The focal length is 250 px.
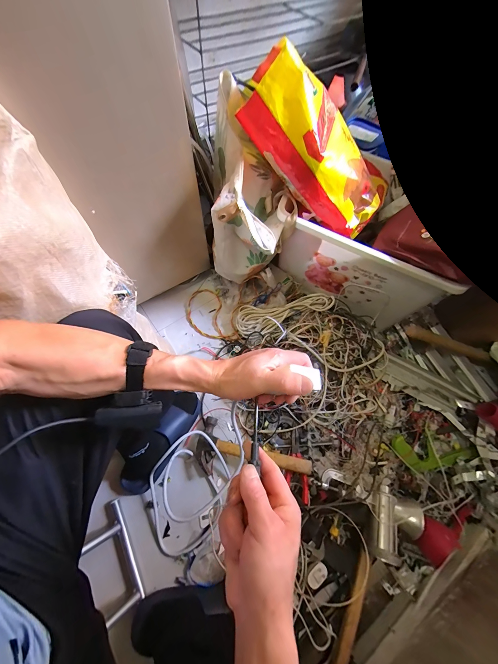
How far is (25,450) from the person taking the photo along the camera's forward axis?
0.302 meters

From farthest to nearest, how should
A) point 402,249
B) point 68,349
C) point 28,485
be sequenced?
point 402,249 > point 28,485 > point 68,349

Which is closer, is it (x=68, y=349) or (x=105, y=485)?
(x=68, y=349)

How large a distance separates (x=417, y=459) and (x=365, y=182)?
2.450 ft

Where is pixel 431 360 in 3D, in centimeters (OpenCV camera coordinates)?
(56.4, 8.8, 76.3)

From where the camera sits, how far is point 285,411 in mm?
717

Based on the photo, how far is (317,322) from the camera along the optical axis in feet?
2.489

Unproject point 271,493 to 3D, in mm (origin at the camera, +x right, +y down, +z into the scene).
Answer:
(26, 180, 275)

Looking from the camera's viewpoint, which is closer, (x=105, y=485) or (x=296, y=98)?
(x=296, y=98)

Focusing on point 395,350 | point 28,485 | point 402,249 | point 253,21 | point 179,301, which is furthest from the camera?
point 253,21

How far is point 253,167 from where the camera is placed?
640mm

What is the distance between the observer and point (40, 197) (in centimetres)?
31.8

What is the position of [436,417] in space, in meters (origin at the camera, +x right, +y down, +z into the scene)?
(0.532, 0.243, 0.700)

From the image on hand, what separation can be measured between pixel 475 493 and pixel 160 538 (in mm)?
805

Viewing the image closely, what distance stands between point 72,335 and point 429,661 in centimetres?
77.0

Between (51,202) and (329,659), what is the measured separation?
0.985 meters

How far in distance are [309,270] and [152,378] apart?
61.0 cm

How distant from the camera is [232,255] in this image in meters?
0.754

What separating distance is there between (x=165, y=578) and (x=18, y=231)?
2.489 feet

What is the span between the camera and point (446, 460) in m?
0.659

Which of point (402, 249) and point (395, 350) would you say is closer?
point (402, 249)

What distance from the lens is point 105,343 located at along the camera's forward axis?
284mm

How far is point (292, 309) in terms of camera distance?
84.4 cm
